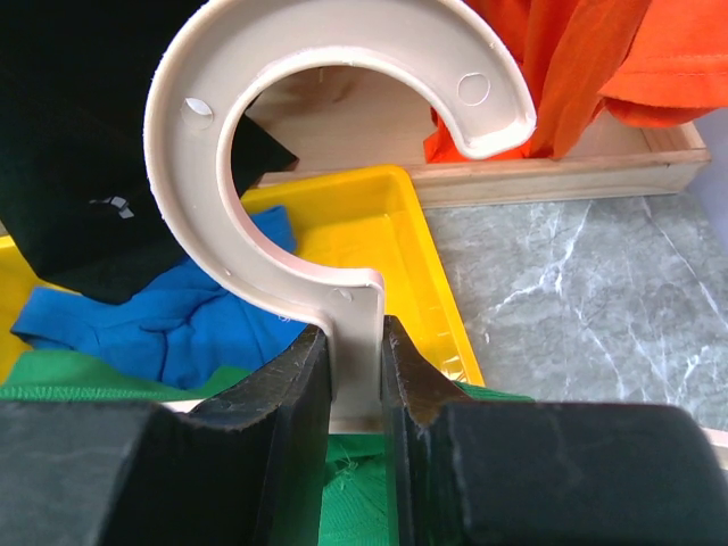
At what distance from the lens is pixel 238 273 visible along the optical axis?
0.118 m

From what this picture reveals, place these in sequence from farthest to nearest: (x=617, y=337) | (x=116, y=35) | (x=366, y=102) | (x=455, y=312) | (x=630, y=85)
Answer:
(x=366, y=102) → (x=617, y=337) → (x=455, y=312) → (x=116, y=35) → (x=630, y=85)

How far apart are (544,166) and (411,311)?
187 millimetres

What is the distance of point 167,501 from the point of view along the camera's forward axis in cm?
2.9

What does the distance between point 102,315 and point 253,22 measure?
0.342 meters

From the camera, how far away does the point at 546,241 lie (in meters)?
0.445

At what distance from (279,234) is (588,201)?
0.321 metres

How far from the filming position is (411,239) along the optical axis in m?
0.391

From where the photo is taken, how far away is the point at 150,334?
337 millimetres

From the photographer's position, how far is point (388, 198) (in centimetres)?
42.5

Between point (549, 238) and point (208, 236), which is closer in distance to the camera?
point (208, 236)

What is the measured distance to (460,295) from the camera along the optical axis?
0.416m

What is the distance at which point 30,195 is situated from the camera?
0.854 ft

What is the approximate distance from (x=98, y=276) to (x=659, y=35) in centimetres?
38.6

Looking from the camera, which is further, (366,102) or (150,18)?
(366,102)

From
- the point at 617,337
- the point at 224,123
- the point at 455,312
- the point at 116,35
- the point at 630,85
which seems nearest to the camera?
the point at 224,123

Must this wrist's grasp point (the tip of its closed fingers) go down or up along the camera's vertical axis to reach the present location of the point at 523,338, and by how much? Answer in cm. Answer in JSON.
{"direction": "down", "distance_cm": 4.2}

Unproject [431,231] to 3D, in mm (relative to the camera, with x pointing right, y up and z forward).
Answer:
(58, 39, 445)

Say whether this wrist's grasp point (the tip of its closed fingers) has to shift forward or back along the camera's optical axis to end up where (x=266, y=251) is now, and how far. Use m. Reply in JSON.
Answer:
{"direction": "back", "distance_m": 0.036}

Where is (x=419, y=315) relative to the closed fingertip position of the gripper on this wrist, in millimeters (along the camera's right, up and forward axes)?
(46, -22, 251)

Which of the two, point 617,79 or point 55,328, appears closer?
point 617,79

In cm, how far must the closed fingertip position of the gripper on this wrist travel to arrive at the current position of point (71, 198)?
23.3

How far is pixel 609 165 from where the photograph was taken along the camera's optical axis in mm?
428

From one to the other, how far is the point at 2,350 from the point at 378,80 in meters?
0.458

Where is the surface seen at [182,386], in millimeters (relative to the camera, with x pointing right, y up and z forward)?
(-141, -86, 329)

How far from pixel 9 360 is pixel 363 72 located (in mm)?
459

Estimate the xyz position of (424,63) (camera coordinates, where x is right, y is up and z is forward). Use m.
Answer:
(0.012, 0.047, 0.100)
